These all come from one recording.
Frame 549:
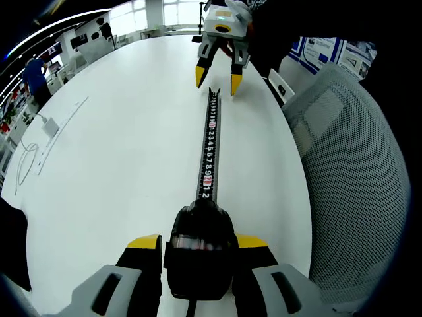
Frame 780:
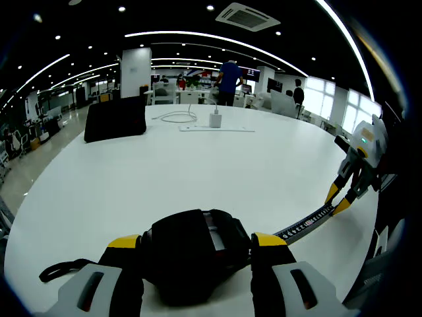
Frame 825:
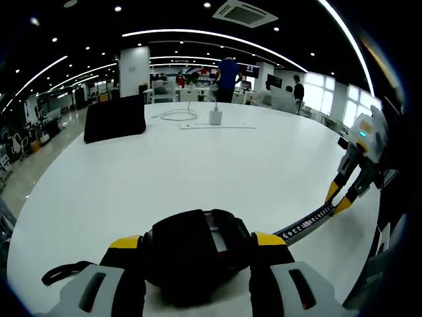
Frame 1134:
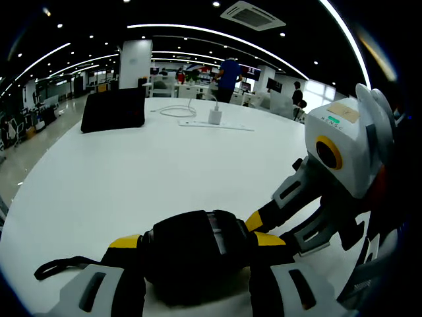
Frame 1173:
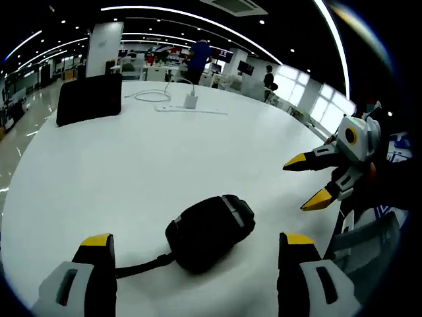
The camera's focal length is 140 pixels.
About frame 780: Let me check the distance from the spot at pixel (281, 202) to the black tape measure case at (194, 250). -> 20.2 cm.
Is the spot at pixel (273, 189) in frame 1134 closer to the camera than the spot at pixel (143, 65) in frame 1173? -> Yep.
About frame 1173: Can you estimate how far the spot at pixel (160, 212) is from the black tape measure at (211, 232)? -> 9.9 cm.
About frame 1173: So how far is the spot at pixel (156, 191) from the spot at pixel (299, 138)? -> 70.0 cm.
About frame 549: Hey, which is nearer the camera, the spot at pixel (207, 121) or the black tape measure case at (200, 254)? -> The black tape measure case at (200, 254).
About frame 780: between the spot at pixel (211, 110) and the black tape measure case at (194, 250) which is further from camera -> The spot at pixel (211, 110).
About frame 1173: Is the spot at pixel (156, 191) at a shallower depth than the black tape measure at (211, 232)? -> Nope.
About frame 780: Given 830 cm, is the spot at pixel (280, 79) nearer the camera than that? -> Yep.
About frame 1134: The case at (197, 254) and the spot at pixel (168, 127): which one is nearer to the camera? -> The case at (197, 254).
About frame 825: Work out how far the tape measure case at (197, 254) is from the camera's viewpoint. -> 6.5 cm.
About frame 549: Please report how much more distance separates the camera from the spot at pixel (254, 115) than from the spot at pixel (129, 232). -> 11.4 cm.
